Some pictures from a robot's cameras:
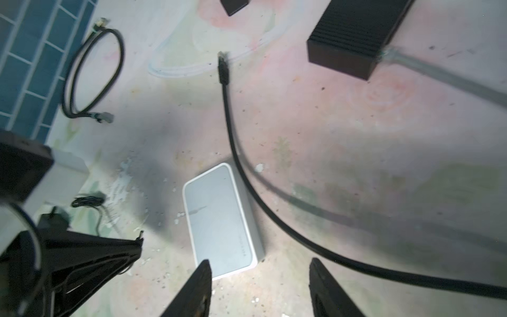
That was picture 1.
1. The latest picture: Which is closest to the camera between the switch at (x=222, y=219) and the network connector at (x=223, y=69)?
the switch
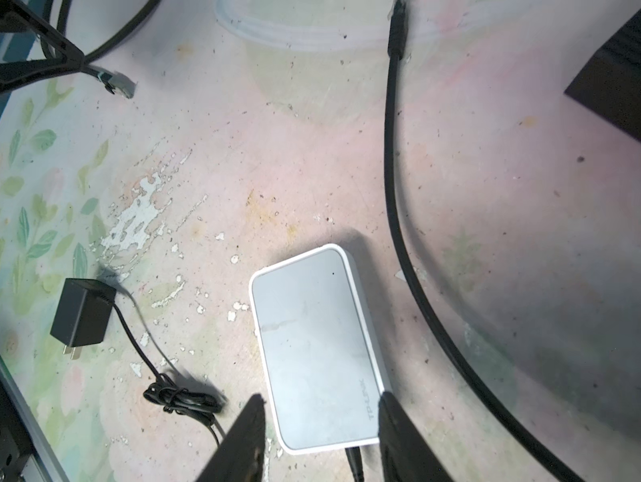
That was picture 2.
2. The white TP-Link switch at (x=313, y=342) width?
about 7.1 cm
